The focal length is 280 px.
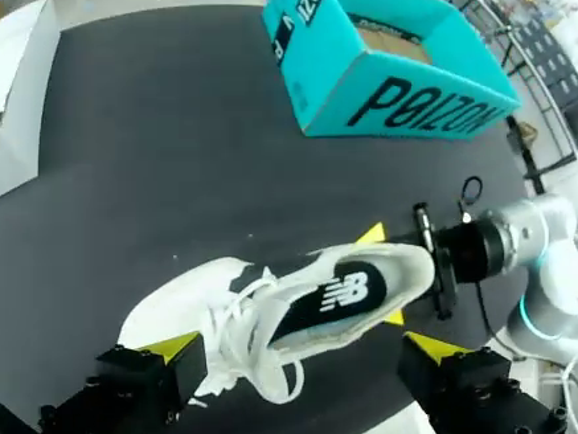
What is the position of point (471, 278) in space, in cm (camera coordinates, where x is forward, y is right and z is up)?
(25.4, 20.0, -6.6)

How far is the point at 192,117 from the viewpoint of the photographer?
31.6 centimetres

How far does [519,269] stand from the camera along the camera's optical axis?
0.45 metres

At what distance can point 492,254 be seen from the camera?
226mm

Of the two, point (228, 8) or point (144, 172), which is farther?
point (228, 8)

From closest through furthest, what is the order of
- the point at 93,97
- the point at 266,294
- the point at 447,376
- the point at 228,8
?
the point at 447,376
the point at 266,294
the point at 93,97
the point at 228,8

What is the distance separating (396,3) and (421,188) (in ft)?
1.28

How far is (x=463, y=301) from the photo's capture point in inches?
14.59

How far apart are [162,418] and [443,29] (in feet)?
2.44

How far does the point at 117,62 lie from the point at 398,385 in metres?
0.60

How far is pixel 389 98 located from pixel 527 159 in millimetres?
2985

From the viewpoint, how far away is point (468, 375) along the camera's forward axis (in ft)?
0.20

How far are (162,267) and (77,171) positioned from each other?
0.521 ft

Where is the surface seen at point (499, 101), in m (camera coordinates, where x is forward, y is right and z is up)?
(0.329, 0.335, 0.195)

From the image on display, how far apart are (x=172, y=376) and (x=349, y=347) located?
0.27 m

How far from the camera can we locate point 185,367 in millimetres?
85

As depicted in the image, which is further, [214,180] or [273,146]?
[273,146]

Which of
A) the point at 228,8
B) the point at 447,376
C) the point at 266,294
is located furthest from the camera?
the point at 228,8

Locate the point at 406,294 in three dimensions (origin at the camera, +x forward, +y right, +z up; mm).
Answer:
(239, 110, -72)

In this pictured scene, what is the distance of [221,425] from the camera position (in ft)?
0.75

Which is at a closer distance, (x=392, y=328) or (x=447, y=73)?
(x=447, y=73)

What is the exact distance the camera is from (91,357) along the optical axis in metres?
0.21

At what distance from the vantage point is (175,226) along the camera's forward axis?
0.908 feet
